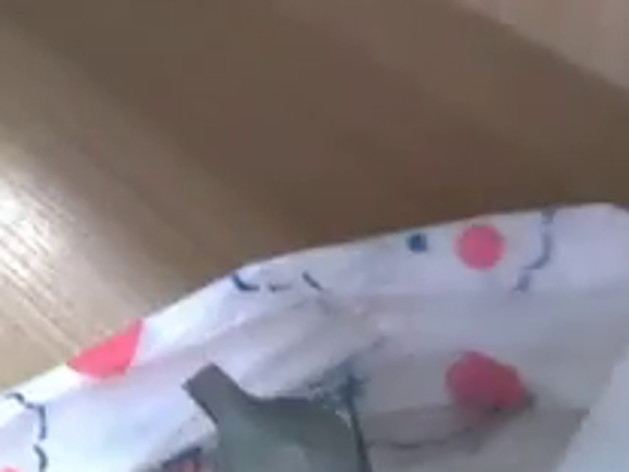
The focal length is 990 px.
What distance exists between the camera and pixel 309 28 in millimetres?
478

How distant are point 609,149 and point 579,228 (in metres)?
0.138

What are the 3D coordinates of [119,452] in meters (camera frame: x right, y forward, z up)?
(-0.061, 0.309, -0.068)

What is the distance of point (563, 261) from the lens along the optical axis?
28.8 cm

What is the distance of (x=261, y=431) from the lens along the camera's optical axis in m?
0.217

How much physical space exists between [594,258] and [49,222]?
0.234m

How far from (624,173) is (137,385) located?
0.709ft

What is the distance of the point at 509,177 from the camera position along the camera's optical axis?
1.344 feet

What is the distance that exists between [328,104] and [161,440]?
18.9cm

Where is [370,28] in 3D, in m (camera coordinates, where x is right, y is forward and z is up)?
(0.026, 0.474, 0.099)

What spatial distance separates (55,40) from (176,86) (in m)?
0.076

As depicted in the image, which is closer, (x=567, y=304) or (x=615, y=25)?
(x=567, y=304)

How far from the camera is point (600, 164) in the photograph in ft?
1.342

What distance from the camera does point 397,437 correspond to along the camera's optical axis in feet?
1.074

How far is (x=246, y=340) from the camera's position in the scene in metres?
0.311

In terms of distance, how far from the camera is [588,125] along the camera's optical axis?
1.387 ft

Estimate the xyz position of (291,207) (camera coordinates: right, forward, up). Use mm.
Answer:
(-10, 412, 12)

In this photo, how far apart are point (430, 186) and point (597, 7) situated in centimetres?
10.1

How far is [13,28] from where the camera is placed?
1.641 ft
